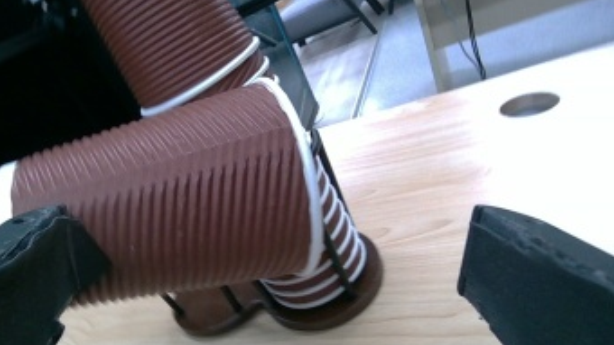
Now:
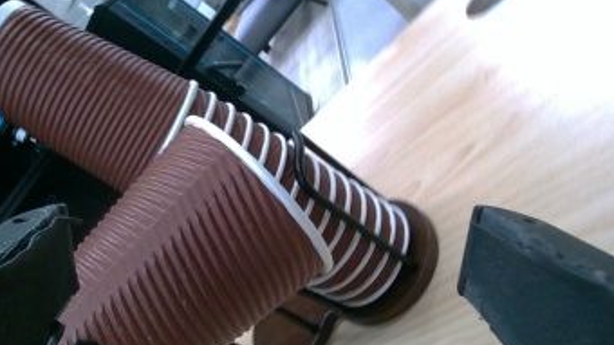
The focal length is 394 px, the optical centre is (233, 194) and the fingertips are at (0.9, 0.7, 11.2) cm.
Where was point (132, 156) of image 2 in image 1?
[172, 75]
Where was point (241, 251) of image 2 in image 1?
[251, 218]
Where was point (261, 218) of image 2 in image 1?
[285, 201]
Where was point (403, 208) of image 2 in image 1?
[367, 244]
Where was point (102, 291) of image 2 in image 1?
[112, 184]
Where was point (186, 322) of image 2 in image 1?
[171, 252]
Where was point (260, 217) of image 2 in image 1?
[285, 200]
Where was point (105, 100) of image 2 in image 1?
[173, 11]
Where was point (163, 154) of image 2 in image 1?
[221, 95]
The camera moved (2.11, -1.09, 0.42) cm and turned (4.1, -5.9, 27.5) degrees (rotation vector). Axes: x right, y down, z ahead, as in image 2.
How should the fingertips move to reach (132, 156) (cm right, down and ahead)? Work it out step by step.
In image 1: (172, 75)
Lens distortion: small
Without the rotation = (172, 75) rotated by (-4.1, 5.9, -27.5) degrees = (172, 136)
Disparity in x = 172 - 132 = 40 px
Pixels from centre = 172 - 233 = -61 px
Depth = (focal length × move right - pixels from centre × move ahead) / disparity = (394 × 2.11 - (-61) × 0.42) / 40 = (831.34 - (-25.62)) / 40 = 856.96 / 40 = 21.4 cm
Right of the camera = (x - centre x) × depth / focal length = (132 - 233) × 21.4 / 394 = -5.5 cm
Down from the camera = (y - centre y) × depth / focal length = (156 - 194) × 21.4 / 394 = -2.1 cm
From the fingertips = (right, down, depth) - fingertips = (-5.5, -2.1, 21.4) - (0.9, 0.7, 11.2) = (-6.4, -2.8, 10.2) cm
Would the fingertips close on that exact spot? no
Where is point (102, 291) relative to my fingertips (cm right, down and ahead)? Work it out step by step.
In image 1: (112, 184)
Lens distortion: small
Without the rotation = (112, 184) rotated by (-4.1, 5.9, -27.5) degrees = (169, 258)
Disparity in x = 169 - 102 = 67 px
Pixels from centre = 169 - 233 = -64 px
Depth = (focal length × move right - pixels from centre × move ahead) / disparity = (394 × 2.11 - (-64) × 0.42) / 67 = (831.34 - (-26.88)) / 67 = 858.22 / 67 = 12.8 cm
Right of the camera = (x - centre x) × depth / focal length = (102 - 233) × 12.8 / 394 = -4.3 cm
Down from the camera = (y - centre y) × depth / focal length = (291 - 194) × 12.8 / 394 = 3.2 cm
From the fingertips = (right, down, depth) - fingertips = (-4.3, 3.2, 12.8) - (0.9, 0.7, 11.2) = (-5.2, 2.5, 1.6) cm
Would the fingertips close on that exact spot? no
